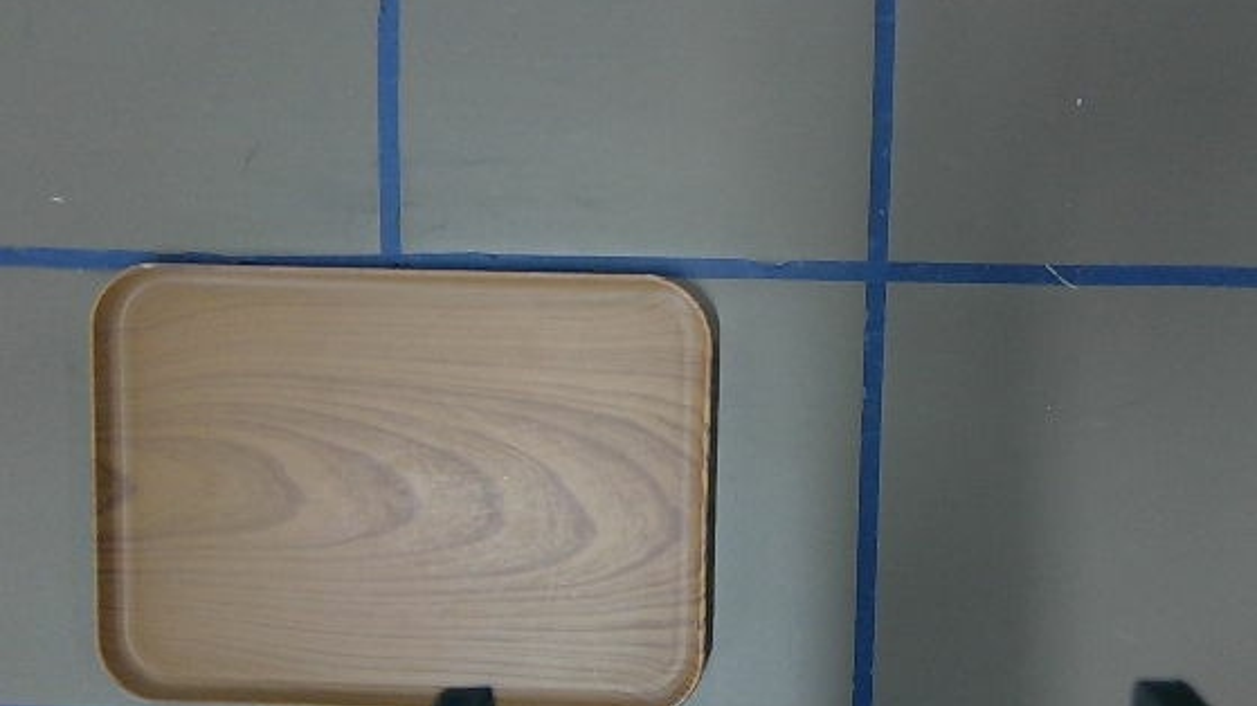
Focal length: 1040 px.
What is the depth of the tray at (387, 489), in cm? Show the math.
Physical size ≈ 31.2 cm
Edges: (95, 480), (709, 499)
Apparent size = √((709 - 95)² + (499 - 480)²) = 614 px
Distance = focal length · physical size / apparent size = 1040 · 31.2 / 614 = 52.8 cm
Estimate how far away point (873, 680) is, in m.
0.535
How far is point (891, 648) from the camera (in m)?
0.534
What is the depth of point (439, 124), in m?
0.518
